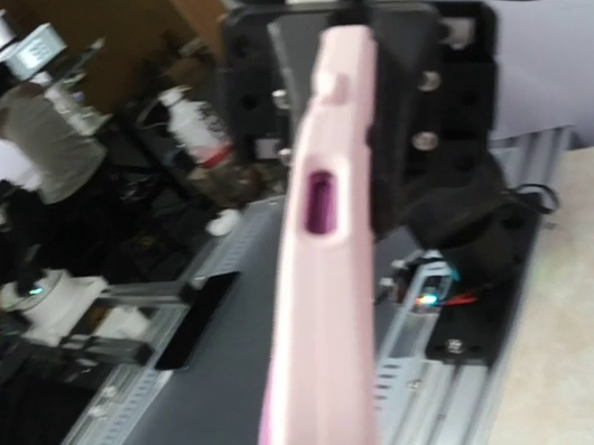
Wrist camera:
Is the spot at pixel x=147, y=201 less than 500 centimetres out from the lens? yes
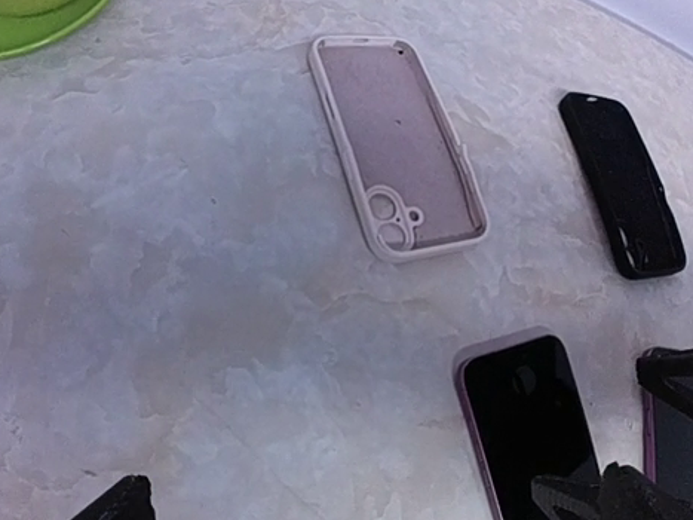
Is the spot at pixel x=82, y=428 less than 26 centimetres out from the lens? yes
